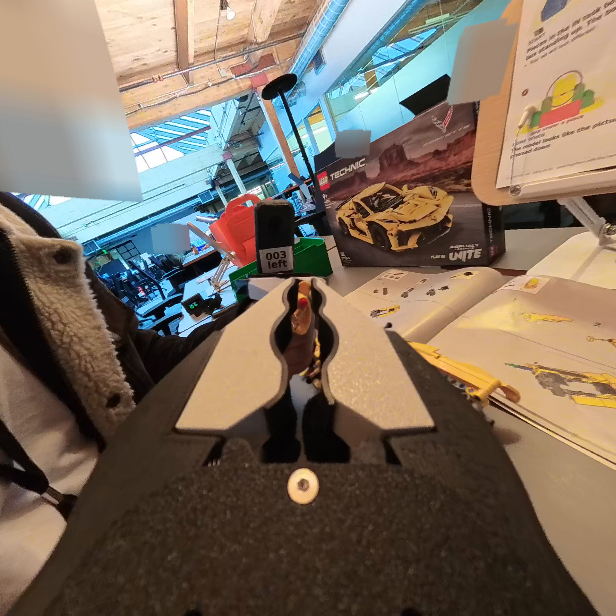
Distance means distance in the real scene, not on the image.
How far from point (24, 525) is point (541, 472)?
0.368 metres

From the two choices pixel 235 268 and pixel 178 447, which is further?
pixel 235 268

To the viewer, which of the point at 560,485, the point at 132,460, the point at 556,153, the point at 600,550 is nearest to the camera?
the point at 132,460

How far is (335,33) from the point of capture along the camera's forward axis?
4.400 meters

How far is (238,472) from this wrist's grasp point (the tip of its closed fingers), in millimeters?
112

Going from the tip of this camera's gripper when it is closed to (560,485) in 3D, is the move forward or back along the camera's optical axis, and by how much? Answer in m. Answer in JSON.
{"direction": "forward", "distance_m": 0.024}

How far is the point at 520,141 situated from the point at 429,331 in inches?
10.08

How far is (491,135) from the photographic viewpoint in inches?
13.65

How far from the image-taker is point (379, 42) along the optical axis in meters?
4.159

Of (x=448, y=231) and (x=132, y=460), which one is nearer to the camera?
(x=132, y=460)

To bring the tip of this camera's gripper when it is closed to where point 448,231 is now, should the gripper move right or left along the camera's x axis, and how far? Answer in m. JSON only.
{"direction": "right", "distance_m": 0.256}

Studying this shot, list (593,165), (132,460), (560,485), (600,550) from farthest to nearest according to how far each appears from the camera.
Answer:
(593,165) → (560,485) → (600,550) → (132,460)

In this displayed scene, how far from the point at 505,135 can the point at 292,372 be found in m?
0.399

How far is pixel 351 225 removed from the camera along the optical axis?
650 millimetres

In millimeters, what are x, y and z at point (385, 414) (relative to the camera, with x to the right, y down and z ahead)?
(20, 28, 67)

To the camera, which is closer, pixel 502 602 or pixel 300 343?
pixel 502 602

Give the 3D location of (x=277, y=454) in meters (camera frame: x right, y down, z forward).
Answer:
(-0.033, 0.158, 0.278)

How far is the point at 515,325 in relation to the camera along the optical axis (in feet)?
0.975

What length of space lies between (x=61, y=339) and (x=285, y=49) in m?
6.586

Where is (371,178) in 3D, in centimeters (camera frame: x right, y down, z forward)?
(13.3, -27.1, 54.1)

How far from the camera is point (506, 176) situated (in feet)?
1.093

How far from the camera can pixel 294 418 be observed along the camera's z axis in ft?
1.030

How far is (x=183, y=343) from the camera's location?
404 millimetres

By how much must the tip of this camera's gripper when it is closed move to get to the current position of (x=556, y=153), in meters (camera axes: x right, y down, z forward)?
(0.275, -0.155, 0.133)

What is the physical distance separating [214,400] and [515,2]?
1.717 feet

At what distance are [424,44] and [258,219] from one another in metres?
5.383

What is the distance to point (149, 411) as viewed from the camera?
0.221 ft
